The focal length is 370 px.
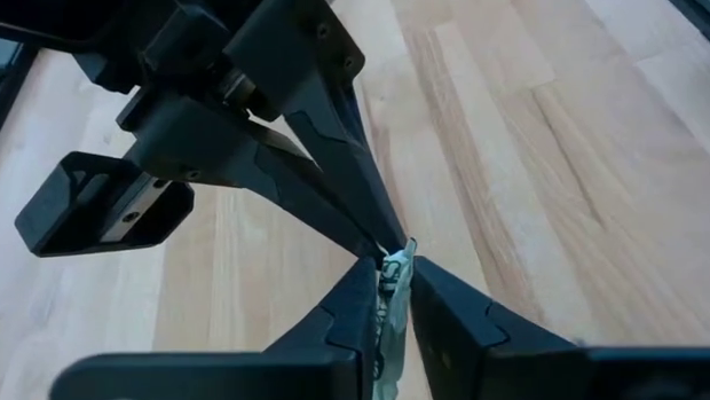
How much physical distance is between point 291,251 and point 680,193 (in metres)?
0.237

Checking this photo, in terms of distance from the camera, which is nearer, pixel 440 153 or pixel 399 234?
pixel 399 234

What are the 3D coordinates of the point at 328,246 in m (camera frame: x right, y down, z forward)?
(-0.018, 0.032, 0.255)

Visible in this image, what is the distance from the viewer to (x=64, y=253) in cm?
13.0

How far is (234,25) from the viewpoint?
0.370 ft

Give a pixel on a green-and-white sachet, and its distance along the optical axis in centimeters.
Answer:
[394, 293], 9.9 centimeters

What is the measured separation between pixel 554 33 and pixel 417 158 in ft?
0.483

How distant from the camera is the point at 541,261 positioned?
0.685ft

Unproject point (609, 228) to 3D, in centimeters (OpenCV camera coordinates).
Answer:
(14.3, 1.6, 20.6)

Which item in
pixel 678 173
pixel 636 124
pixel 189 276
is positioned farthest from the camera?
pixel 189 276

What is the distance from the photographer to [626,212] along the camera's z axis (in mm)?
207

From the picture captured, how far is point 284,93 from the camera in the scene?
10.8 centimetres

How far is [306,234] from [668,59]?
270 mm

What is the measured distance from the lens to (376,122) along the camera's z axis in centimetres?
29.7

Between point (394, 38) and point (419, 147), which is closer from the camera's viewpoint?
point (419, 147)

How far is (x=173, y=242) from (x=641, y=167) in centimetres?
33.2

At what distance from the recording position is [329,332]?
0.063m

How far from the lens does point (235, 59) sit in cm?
10.2
